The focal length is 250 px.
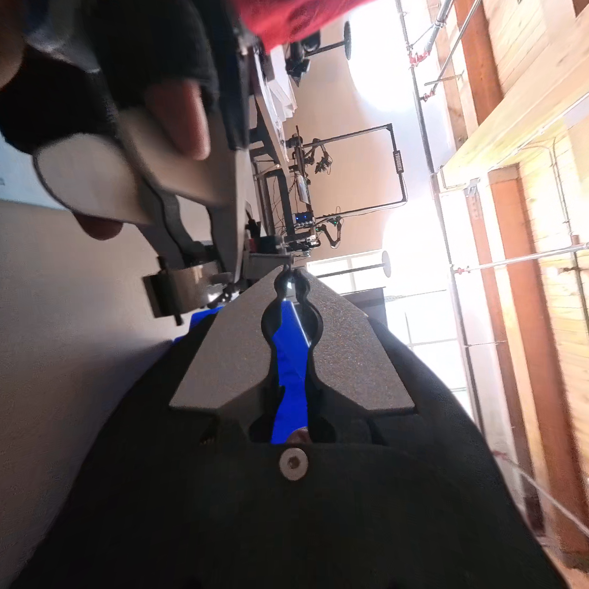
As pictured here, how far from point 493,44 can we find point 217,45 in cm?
480.6

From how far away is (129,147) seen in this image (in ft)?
0.242

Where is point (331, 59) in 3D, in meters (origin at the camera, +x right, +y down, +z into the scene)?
(0.560, -3.594, 3.772)

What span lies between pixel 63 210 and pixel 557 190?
3.748 metres

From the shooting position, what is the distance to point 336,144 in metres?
3.812

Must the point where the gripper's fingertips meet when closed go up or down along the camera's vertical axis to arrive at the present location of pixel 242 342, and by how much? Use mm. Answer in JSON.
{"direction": "down", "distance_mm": 31}

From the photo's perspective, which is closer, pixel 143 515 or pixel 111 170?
pixel 143 515

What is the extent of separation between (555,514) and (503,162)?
4.213 meters

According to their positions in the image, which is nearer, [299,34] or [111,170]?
[111,170]

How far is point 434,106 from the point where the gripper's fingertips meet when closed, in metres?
4.897

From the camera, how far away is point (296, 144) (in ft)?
9.391

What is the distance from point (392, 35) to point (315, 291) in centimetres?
539.2

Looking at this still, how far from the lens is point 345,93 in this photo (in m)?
3.763

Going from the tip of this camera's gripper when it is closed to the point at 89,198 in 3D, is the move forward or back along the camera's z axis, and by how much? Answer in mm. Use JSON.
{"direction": "back", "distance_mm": 57}

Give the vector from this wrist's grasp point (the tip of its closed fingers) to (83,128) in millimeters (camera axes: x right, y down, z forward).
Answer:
(-80, -50, -57)

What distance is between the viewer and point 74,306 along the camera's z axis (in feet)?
0.426

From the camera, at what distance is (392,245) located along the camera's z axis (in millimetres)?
3802

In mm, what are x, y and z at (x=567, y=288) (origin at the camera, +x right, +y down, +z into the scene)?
(2909, -61, 2635)

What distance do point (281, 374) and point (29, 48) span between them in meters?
0.290

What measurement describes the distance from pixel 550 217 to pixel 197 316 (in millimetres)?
3893

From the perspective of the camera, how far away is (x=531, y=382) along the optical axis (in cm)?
297.2

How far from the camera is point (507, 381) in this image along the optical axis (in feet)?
11.212

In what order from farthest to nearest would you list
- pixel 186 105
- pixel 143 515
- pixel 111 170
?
pixel 111 170, pixel 186 105, pixel 143 515

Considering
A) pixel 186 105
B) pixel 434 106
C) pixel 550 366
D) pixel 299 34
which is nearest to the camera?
pixel 186 105

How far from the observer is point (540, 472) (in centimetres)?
305.8

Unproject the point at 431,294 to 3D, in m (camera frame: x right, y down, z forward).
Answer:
(2.090, -0.007, 3.779)

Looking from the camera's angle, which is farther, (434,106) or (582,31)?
(434,106)
